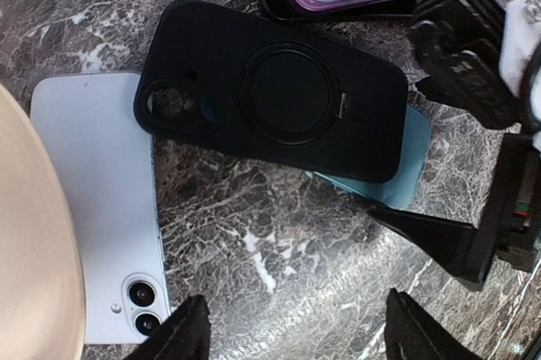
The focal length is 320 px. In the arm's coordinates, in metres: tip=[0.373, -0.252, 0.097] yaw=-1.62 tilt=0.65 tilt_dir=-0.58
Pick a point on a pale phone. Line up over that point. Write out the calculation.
Pale phone: pixel (100, 151)
Where the gripper would land: (245, 259)
Error right in the image ≈ -0.077 m
Error up in the image ≈ 0.057 m
Image right, in the arm's axes = (cos(yaw), sin(yaw)) = (cos(-1.62), sin(-1.62)) = (-0.049, -0.999)
Image up, in the arm's axes = (-sin(yaw), cos(yaw)) = (0.999, -0.049)
Move = error right × image right + error up × image up = -0.077 × (-0.049, -0.999) + 0.057 × (0.999, -0.049) = (0.061, 0.074) m
Goal = tip + move = (0.373, -0.252) + (0.061, 0.074) = (0.434, -0.178) m
Distance to move = √(0.061² + 0.074²) = 0.096 m
Lined up before moving (within 0.02 m)? 0.096 ≥ 0.02, so no
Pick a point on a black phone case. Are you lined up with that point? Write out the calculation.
Black phone case: pixel (270, 92)
Where the gripper would land: (245, 259)
Error right in the image ≈ 0.010 m
Error up in the image ≈ 0.088 m
Image right, in the arm's axes = (cos(yaw), sin(yaw)) = (cos(-1.62), sin(-1.62)) = (-0.049, -0.999)
Image up, in the arm's axes = (-sin(yaw), cos(yaw)) = (0.999, -0.049)
Move = error right × image right + error up × image up = 0.010 × (-0.049, -0.999) + 0.088 × (0.999, -0.049) = (0.087, -0.014) m
Goal = tip + move = (0.373, -0.252) + (0.087, -0.014) = (0.460, -0.266) m
Distance to move = √(0.087² + (-0.014)²) = 0.088 m
Lined up (within 0.02 m)? 0.088 ≥ 0.02, so no
